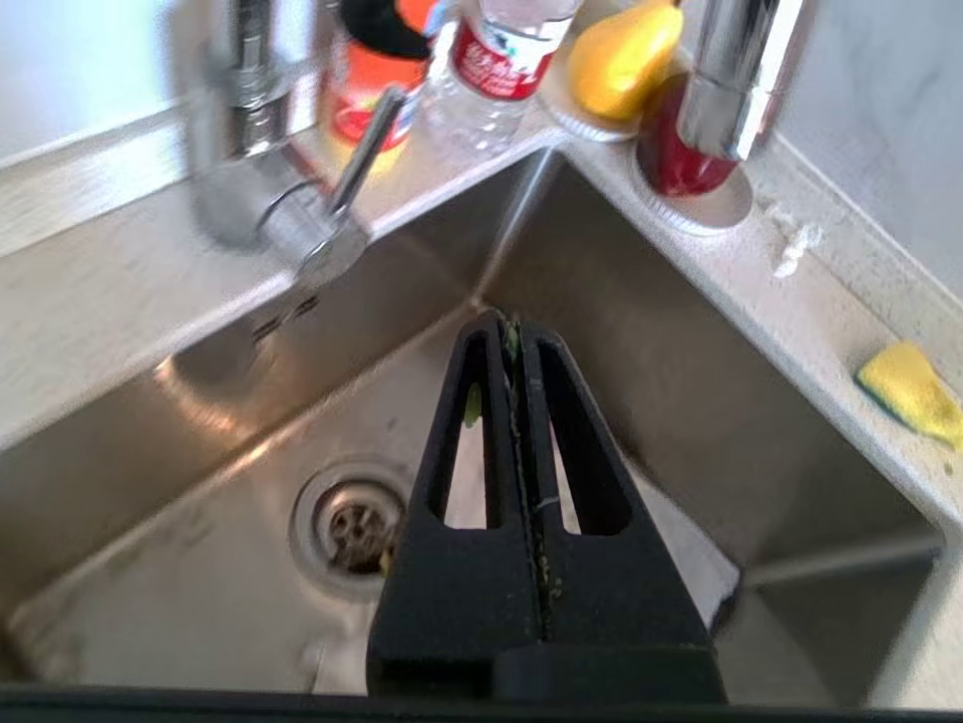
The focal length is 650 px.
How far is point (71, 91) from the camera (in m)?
0.29
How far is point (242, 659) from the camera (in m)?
0.51
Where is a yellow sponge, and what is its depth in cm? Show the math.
Pixel: (921, 397)
Edge pixels: (906, 426), (945, 387)
Size in pixels = sqrt((945 - 906)^2 + (426 - 387)^2) = 55 px
True size: about 3.9 cm
Distance from the camera = focal length * true size / size in pixels = 650 * 3.9 / 55 = 46.1 cm
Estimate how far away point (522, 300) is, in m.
0.63
